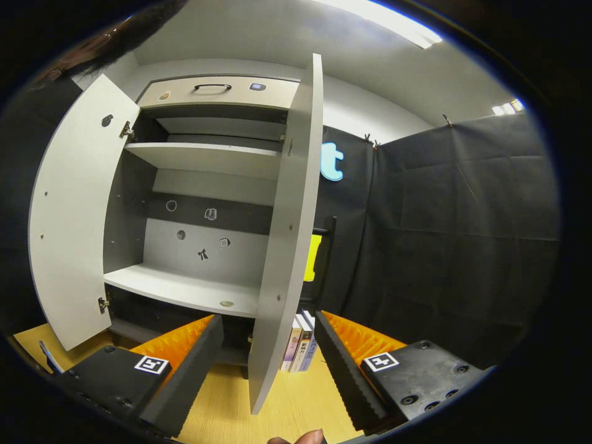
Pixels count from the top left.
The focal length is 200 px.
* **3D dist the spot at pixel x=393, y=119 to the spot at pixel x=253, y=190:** 249.9 centimetres
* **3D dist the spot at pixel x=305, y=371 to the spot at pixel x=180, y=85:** 122.9 centimetres
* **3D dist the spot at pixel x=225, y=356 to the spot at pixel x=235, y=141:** 88.6 centimetres
